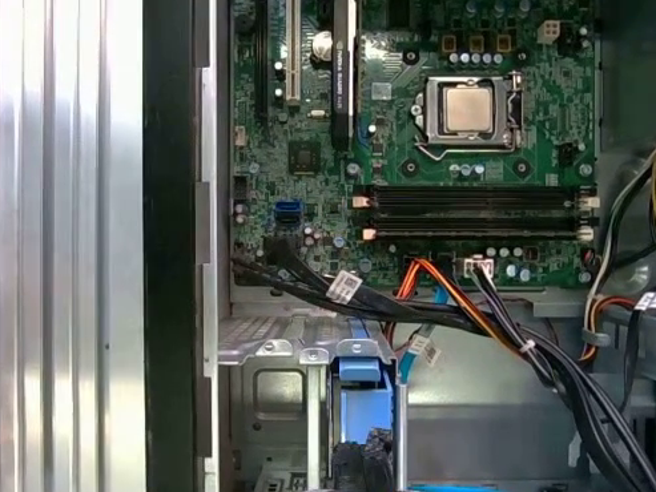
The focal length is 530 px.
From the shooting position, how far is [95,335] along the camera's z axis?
37.5 cm

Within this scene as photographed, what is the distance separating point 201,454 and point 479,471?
0.246 m

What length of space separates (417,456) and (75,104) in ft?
1.150

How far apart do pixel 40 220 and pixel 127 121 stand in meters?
0.094

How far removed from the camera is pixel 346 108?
11.25 inches

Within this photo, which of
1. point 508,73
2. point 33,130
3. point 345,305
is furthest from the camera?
point 33,130

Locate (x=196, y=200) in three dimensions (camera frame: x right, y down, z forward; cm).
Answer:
(-5.1, -1.8, 20.3)

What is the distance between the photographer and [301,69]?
35.4cm

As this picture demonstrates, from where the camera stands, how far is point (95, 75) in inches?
14.74

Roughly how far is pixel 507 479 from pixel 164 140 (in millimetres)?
332

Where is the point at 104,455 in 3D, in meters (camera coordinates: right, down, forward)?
(-0.162, 0.152, 0.376)

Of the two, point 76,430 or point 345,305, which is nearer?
point 345,305

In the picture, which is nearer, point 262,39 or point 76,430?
point 262,39

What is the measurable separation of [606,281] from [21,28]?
44.1cm

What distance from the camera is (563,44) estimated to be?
0.354m

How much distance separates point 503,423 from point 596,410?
0.337ft

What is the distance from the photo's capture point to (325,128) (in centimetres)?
35.6

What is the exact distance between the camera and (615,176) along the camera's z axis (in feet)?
1.196

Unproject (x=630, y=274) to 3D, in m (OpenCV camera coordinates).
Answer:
(0.209, 0.020, 0.361)

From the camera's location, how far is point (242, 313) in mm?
364

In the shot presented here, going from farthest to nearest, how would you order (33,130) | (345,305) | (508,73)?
1. (33,130)
2. (508,73)
3. (345,305)

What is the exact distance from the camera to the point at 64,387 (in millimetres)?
376

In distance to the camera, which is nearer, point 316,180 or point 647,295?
point 647,295
